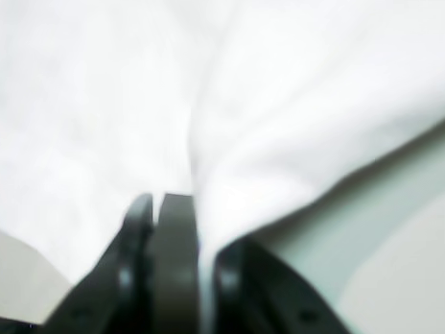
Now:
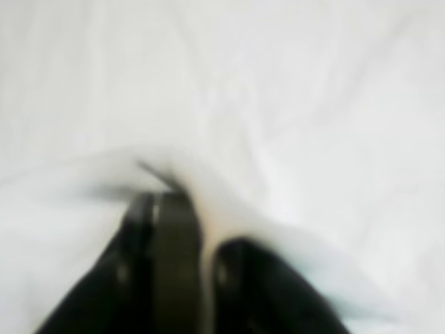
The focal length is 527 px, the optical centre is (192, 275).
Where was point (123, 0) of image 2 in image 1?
out of view
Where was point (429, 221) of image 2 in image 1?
out of view
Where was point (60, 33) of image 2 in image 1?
out of view
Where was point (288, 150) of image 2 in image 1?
out of view
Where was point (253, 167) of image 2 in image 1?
out of view
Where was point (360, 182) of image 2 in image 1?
out of view
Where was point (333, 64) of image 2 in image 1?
out of view
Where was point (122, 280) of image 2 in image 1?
on the gripper
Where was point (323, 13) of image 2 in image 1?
out of view
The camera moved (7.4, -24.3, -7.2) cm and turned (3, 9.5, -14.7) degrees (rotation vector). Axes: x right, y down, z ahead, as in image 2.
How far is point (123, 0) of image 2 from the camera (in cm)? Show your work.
In image 1: out of view, so can't triangulate
Estimated depth ≈ 24.6 cm
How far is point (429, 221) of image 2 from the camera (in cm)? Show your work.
In image 1: out of view, so can't triangulate
Estimated depth ≈ 16.8 cm
